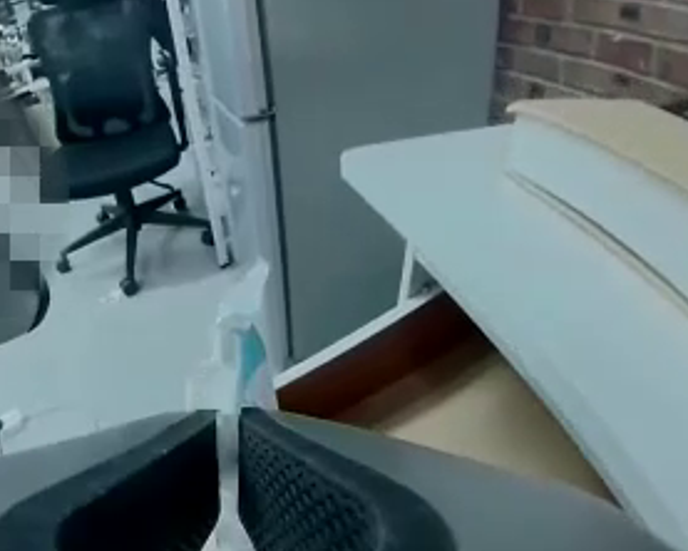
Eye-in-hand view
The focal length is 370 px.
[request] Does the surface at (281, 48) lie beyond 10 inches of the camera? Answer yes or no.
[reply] Yes.
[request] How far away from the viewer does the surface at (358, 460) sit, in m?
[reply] About 0.085 meters.
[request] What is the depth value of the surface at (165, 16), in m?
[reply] About 0.800 meters.
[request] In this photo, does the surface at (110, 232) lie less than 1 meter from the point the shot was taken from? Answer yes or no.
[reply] No.
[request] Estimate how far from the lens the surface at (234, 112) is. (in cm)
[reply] About 59.8 centimeters.
